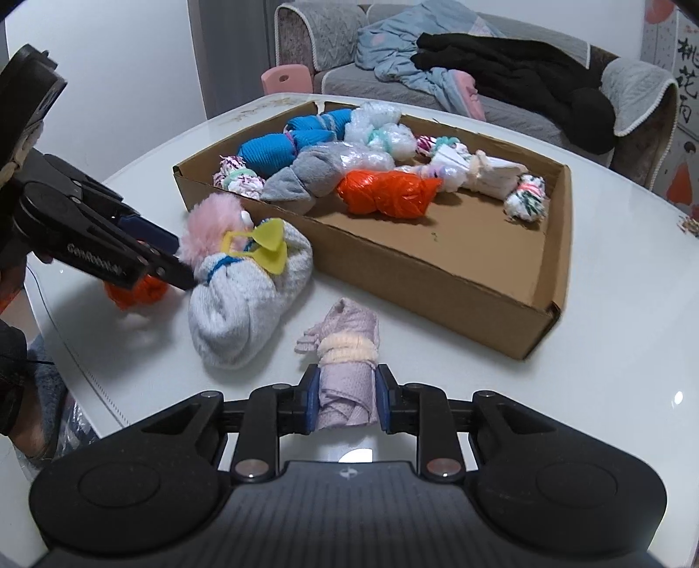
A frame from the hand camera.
- What's the distance to point column 216, row 528 from the camera position? No need to be exact. Answer in a sentence.
- The depth is 38 mm.
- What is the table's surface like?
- It is white, smooth and glossy.
- How far away does point column 477, row 112 sit from the point where this was shot? No need to be exact. Answer in a sentence.
- I'd estimate 879 mm.
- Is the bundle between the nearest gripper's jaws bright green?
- No, it's a pale greyish purple.
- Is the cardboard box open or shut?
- Open
- From where this photo was taken, how far away is the cardboard tray at column 437, row 280? No need to be exact. Tell me briefly.
- 163 mm from the camera.
